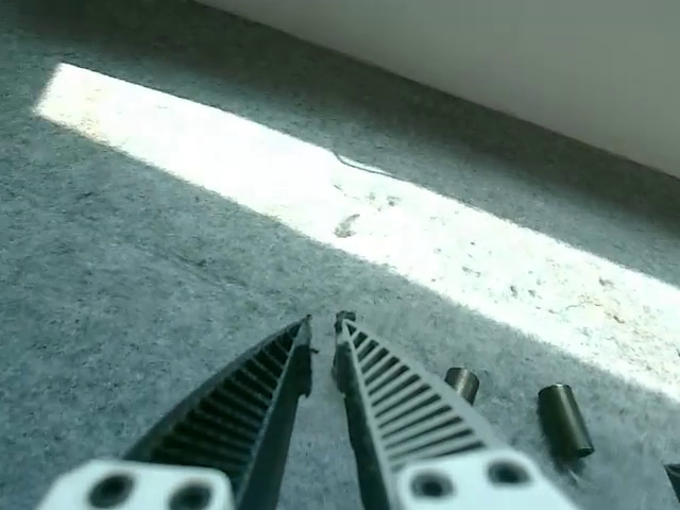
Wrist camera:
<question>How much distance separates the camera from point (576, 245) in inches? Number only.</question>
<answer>14.1</answer>
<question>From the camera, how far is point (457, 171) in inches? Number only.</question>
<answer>15.2</answer>
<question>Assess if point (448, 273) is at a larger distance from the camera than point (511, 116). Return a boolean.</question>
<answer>false</answer>
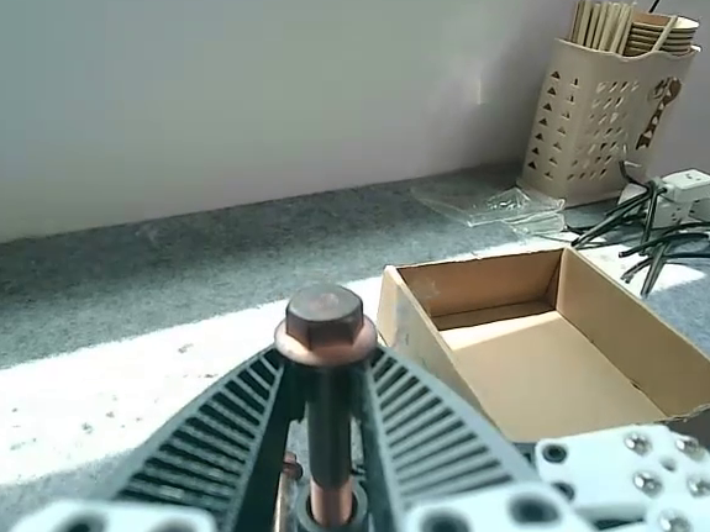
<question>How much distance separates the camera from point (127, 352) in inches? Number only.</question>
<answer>13.7</answer>
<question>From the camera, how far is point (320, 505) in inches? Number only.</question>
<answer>5.1</answer>
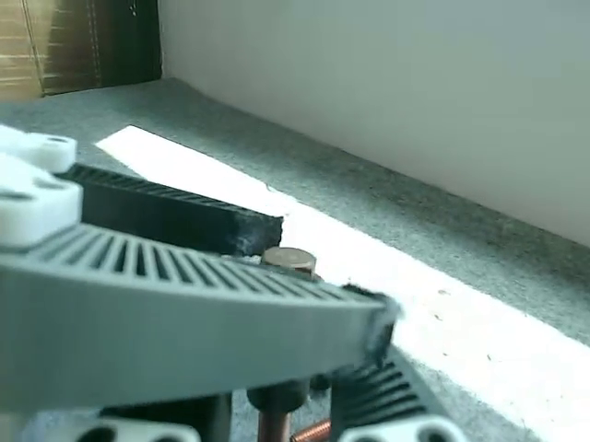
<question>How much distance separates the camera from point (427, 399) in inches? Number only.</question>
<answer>3.3</answer>
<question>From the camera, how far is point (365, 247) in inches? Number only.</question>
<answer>14.7</answer>
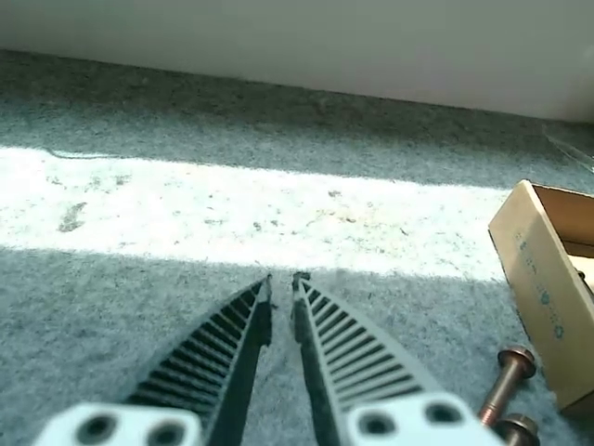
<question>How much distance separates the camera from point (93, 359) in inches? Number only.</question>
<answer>8.1</answer>
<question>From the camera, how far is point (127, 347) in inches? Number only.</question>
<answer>8.4</answer>
